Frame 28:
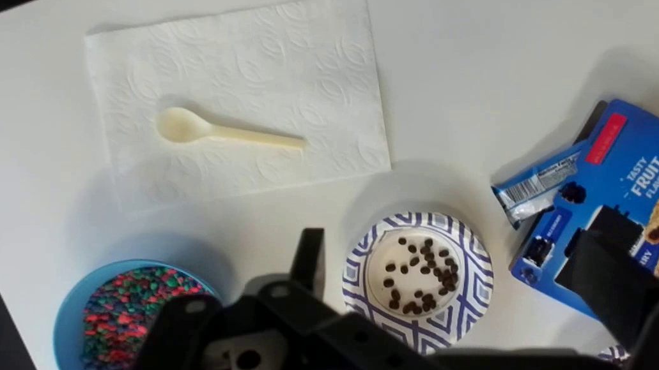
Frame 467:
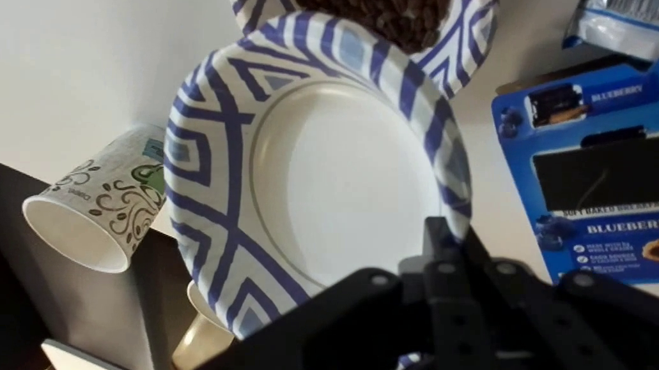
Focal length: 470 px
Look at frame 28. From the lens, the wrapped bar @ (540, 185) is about 17.7 inches away.
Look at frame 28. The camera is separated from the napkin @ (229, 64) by 19.0 inches.
